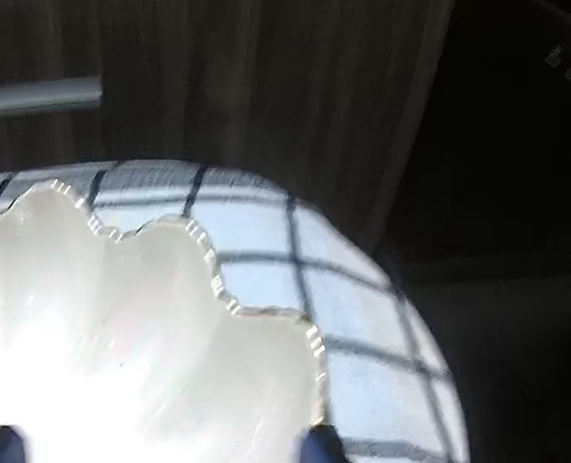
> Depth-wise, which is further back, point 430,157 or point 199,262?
point 430,157
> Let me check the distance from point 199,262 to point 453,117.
0.485 metres
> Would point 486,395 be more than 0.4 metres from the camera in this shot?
yes
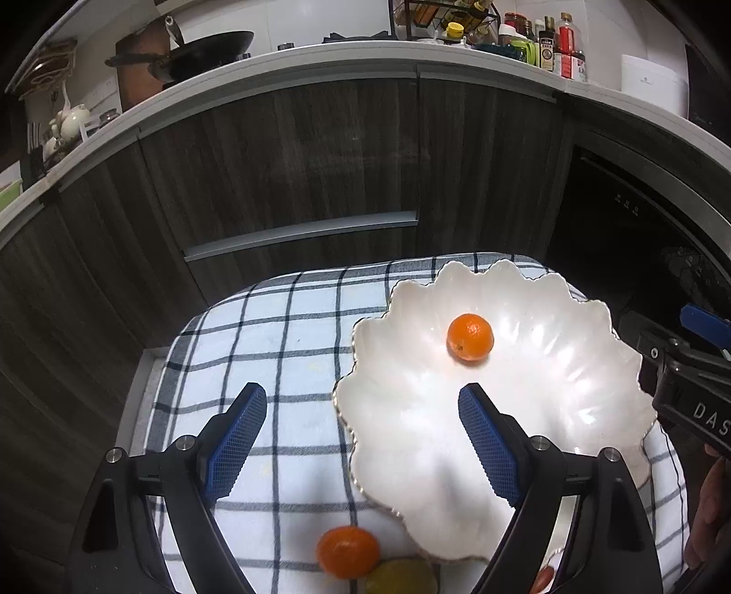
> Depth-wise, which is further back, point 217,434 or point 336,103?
point 336,103
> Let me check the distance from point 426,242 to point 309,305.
0.438 metres
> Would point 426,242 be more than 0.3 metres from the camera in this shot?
yes
